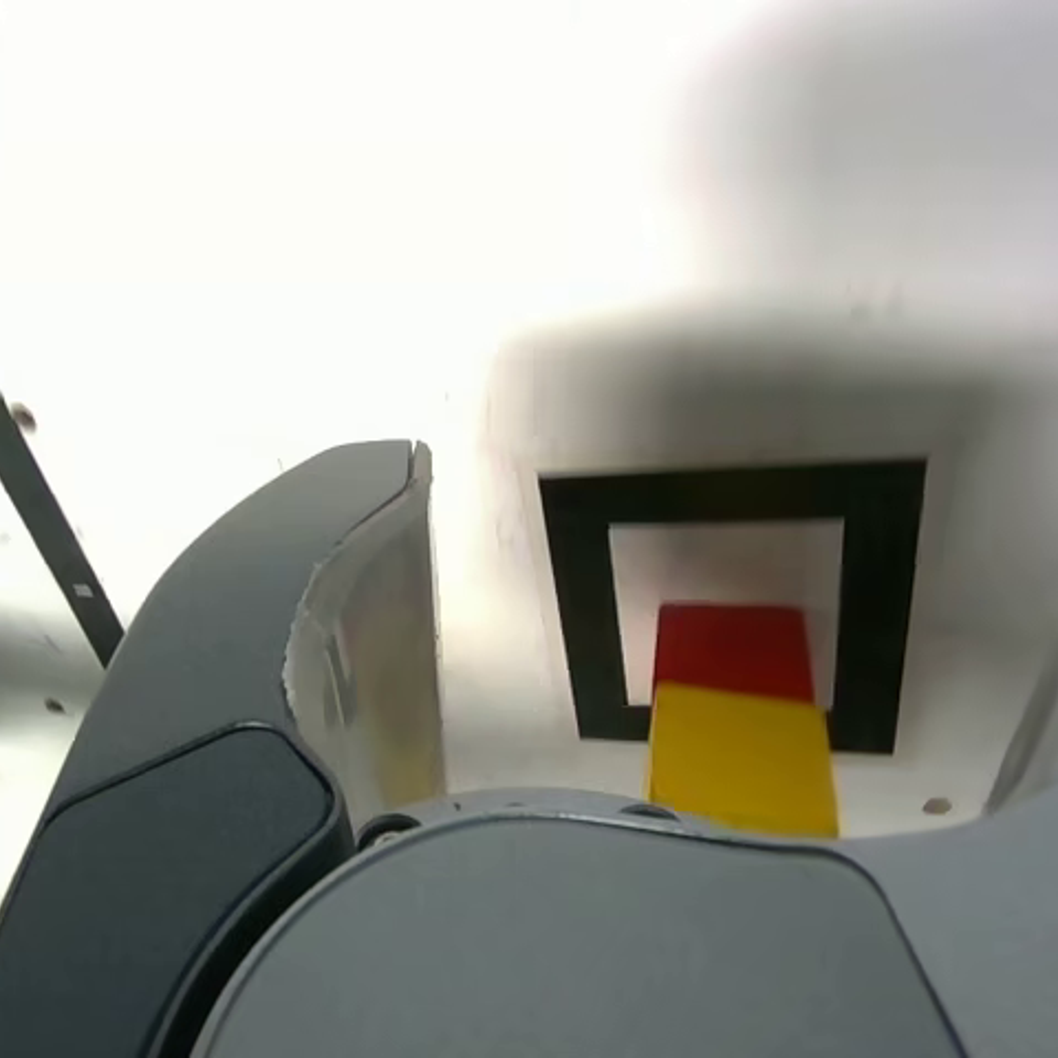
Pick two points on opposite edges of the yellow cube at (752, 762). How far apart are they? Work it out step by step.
Physical size: about 4.0 cm
Opposite edges: (651, 748), (830, 773)
Size in pixels = sqrt((830 - 651)^2 + (773 - 748)^2) = 181 px
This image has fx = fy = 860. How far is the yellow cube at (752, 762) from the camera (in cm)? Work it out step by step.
Distance = focal length * physical size / size in pixels = 860 * 4.0 / 181 = 19.0 cm
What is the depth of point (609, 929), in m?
0.053
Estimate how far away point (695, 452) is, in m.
0.226
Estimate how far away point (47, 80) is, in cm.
21.5
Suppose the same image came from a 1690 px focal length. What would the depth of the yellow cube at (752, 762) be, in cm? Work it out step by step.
Distance = focal length * physical size / size in pixels = 1690 * 4.0 / 181 = 37.3 cm
